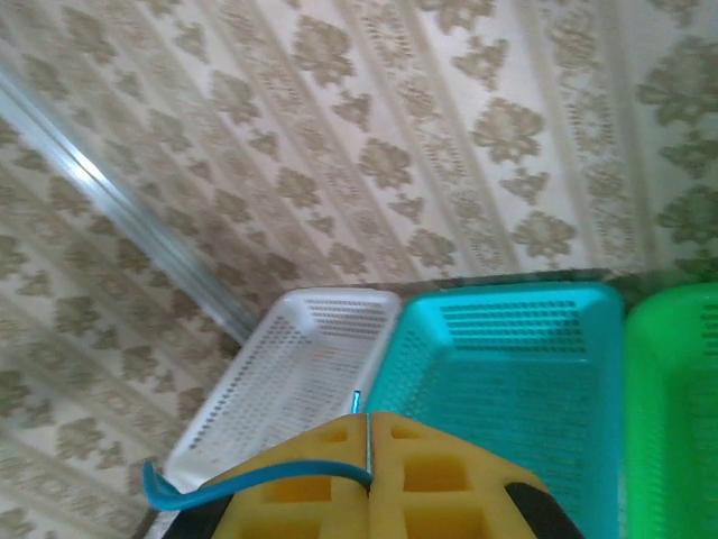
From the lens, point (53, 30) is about 0.54 m away.
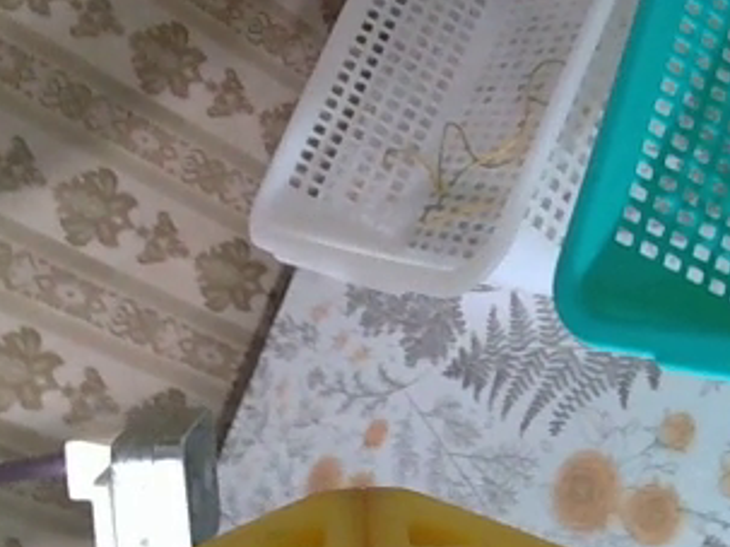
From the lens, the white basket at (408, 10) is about 0.68 m away.
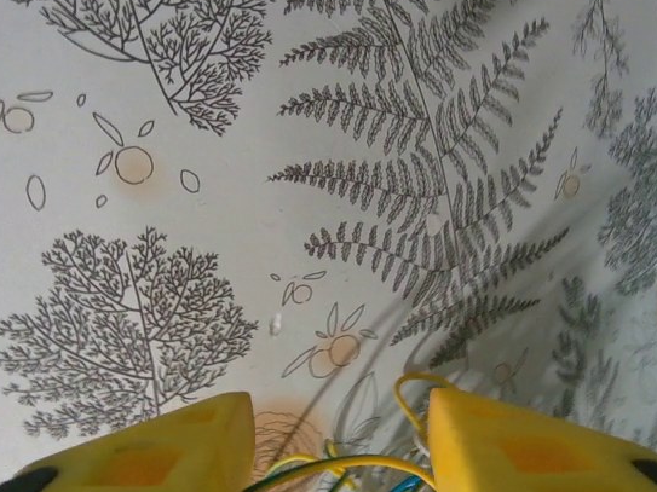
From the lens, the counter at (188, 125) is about 0.12 m away.
